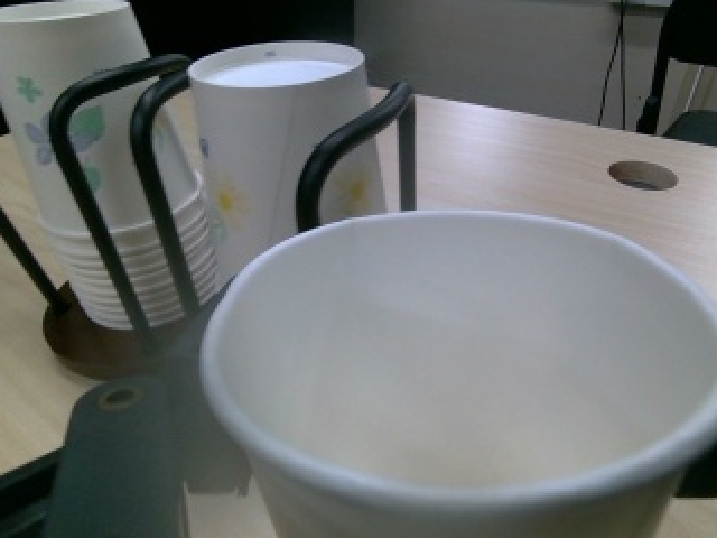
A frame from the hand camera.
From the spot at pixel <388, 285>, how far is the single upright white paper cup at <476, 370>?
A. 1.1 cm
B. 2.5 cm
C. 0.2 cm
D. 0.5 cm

B

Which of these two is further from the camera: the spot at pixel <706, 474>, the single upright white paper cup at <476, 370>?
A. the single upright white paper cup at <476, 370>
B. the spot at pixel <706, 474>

A

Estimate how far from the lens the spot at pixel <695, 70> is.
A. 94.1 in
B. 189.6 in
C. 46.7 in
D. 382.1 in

C

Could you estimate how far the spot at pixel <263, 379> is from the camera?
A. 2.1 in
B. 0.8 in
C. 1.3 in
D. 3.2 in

D

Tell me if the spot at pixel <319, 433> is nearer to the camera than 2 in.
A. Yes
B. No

B

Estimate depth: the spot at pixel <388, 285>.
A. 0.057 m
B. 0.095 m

B

